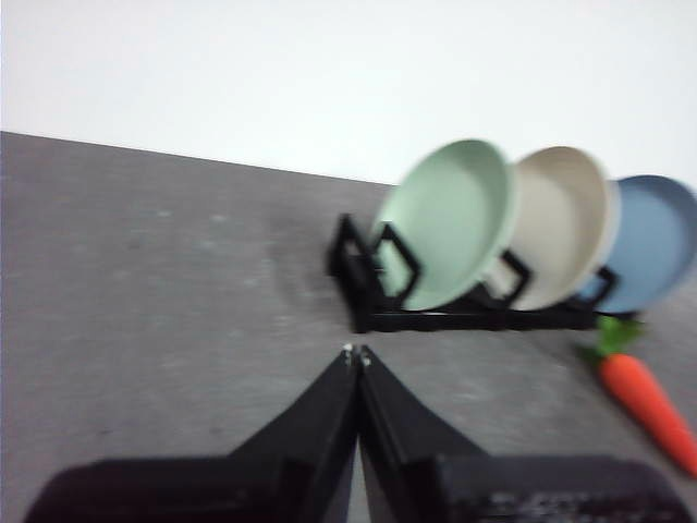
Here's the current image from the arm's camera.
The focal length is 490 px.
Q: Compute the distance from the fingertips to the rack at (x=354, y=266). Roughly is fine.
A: 16 inches
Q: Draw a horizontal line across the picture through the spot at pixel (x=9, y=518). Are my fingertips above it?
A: yes
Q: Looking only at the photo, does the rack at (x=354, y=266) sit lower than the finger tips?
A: no
